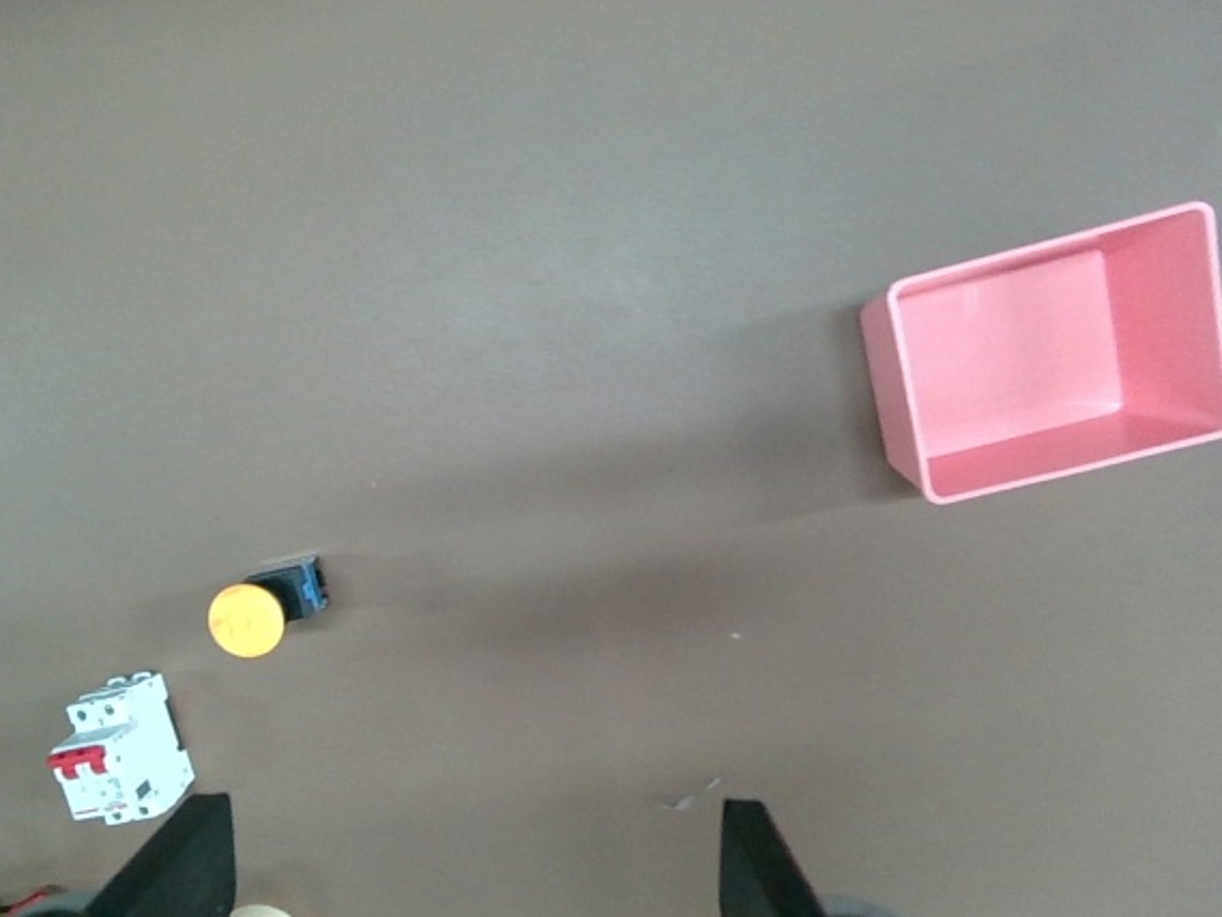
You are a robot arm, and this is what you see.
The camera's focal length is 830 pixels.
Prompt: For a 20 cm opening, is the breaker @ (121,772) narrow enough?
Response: Yes

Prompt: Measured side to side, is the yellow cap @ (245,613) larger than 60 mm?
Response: No

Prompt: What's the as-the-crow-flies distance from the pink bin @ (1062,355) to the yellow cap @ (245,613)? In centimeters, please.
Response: 45 cm

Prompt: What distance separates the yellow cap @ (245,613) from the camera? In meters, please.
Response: 0.42 m

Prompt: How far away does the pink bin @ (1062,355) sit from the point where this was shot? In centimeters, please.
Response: 45 cm

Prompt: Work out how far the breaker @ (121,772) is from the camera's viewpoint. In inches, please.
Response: 18 in

